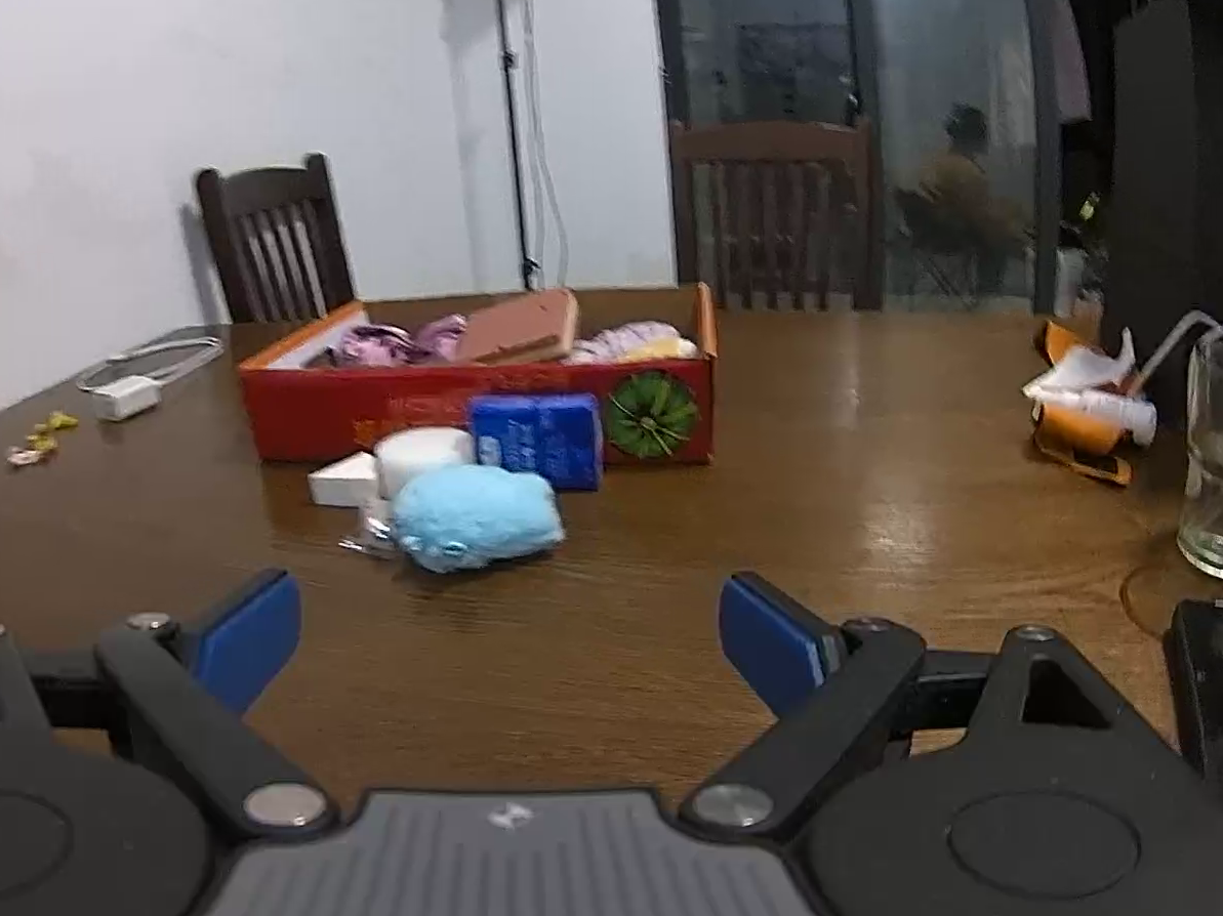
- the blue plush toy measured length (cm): 8
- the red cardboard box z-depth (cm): 52
